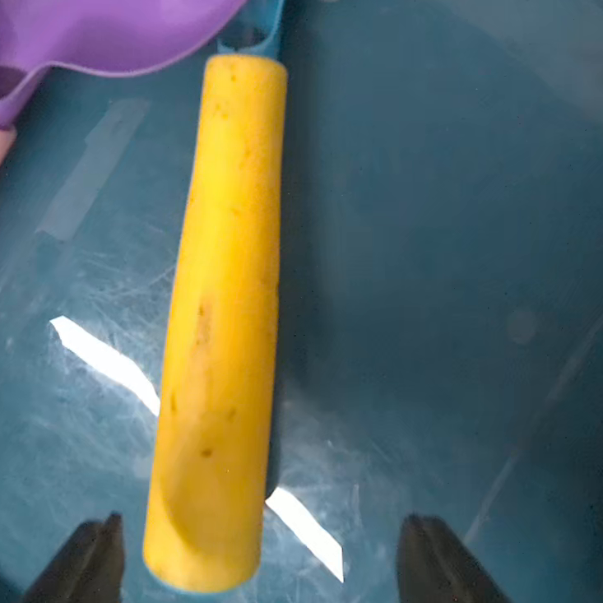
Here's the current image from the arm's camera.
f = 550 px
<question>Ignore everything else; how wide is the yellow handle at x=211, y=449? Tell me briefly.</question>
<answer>roughly 2.1 centimeters</answer>
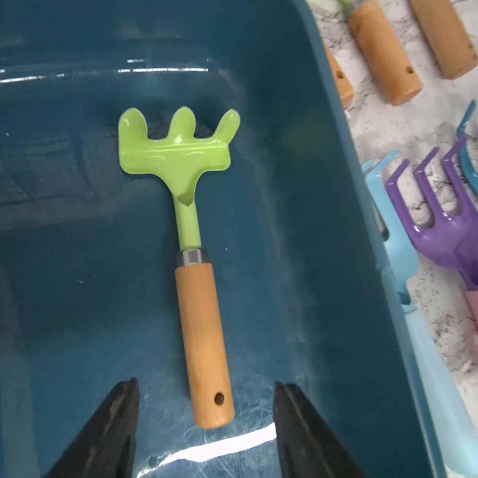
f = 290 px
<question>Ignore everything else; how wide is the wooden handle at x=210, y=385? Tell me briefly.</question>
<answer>roughly 2.2 centimeters</answer>
